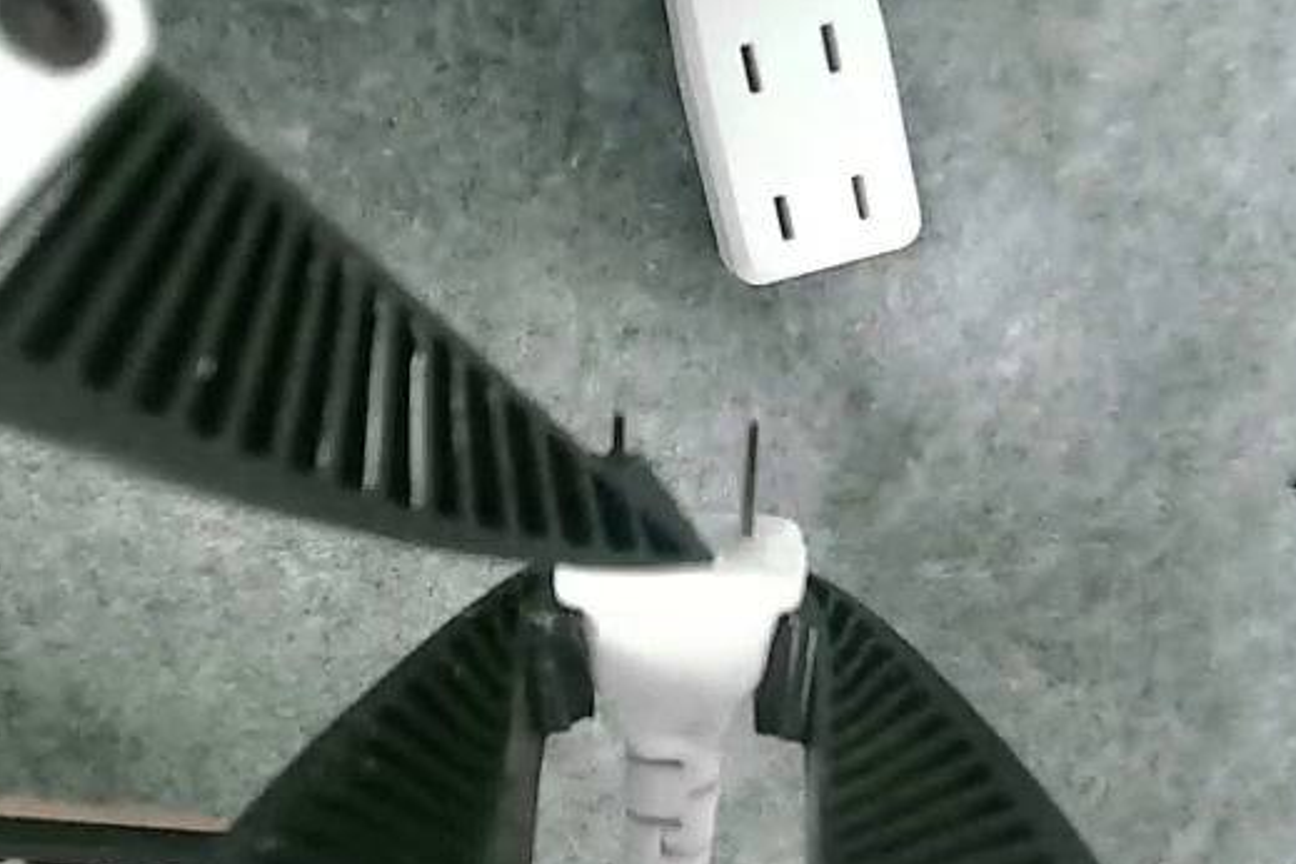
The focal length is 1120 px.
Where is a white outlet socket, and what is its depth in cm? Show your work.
Pixel: (792, 96)
Edge pixels: (682, 97), (889, 50)
Apparent span = sqrt((889 - 682)^2 + (97 - 50)^2) = 212 px
Real span: about 3.1 cm
Distance = focal length * real span / apparent span = 1120 * 3.1 / 212 = 16.4 cm
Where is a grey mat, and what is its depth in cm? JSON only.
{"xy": [1217, 118], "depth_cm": 19.1}
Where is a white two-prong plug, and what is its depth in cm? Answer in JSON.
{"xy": [670, 695], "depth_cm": 11.3}
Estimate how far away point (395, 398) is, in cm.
8.3
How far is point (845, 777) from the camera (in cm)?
9.6
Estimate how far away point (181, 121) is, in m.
0.071
